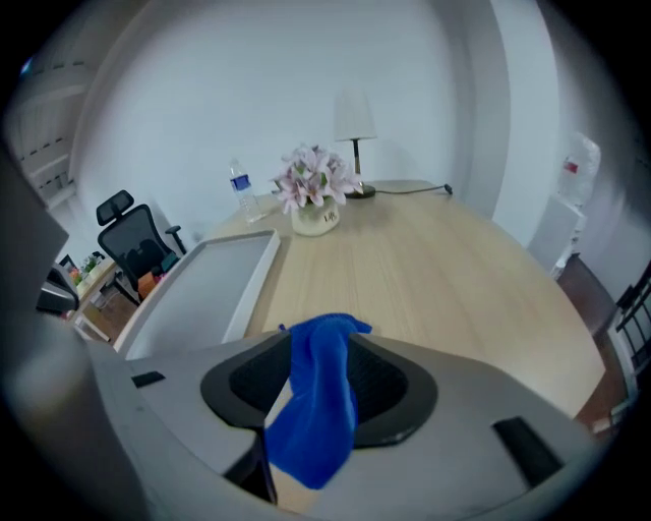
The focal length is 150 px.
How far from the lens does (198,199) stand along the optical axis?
91.7cm

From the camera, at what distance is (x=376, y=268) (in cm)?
25.3

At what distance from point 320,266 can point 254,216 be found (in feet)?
1.221

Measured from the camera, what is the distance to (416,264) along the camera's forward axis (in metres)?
0.244

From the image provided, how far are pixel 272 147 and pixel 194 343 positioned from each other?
90.9 centimetres

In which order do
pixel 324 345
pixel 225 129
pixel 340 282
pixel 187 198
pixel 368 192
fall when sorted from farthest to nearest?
pixel 187 198 → pixel 225 129 → pixel 368 192 → pixel 340 282 → pixel 324 345

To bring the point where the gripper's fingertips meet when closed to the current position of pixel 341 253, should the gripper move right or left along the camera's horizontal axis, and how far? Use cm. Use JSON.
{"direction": "right", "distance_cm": 4.4}

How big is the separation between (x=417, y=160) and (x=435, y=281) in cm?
79.9

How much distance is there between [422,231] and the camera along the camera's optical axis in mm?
318

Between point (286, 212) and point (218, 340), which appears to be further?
point (286, 212)

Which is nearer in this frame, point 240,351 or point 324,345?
point 240,351

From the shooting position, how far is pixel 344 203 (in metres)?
0.274

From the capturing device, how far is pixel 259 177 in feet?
2.652

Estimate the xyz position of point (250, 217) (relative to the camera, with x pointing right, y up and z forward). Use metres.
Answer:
(-0.257, 0.152, 0.510)

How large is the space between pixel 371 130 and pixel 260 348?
61.4cm

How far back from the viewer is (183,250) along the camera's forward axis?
1008 millimetres

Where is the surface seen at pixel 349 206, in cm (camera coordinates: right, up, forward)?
(8.9, 17.9, 49.0)

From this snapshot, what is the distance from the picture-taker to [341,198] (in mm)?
271

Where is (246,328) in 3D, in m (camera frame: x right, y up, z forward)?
(-0.109, -0.099, 0.197)

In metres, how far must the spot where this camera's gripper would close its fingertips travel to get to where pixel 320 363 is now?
0.049

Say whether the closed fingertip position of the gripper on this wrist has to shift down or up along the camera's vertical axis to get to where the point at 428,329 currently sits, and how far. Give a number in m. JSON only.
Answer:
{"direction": "down", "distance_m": 0.033}

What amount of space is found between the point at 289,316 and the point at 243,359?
5.75 inches

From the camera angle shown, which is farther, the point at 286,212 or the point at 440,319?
the point at 286,212

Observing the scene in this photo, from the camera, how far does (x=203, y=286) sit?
0.261m

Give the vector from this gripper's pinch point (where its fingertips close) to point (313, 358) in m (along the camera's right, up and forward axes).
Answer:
(-0.001, -0.041, 0.024)

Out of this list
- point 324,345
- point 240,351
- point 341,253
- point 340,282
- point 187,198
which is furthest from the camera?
point 187,198

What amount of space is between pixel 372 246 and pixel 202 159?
116.2cm
